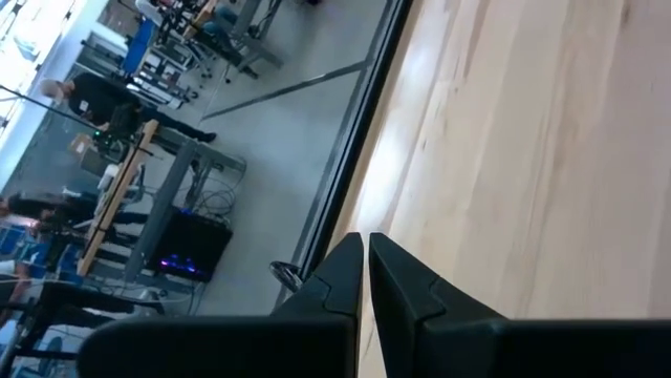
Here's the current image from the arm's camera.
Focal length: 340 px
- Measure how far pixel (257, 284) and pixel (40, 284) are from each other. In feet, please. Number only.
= 5.7
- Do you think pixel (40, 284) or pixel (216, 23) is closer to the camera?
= pixel (40, 284)
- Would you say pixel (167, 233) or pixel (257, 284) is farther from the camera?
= pixel (167, 233)
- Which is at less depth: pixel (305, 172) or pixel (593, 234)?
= pixel (593, 234)
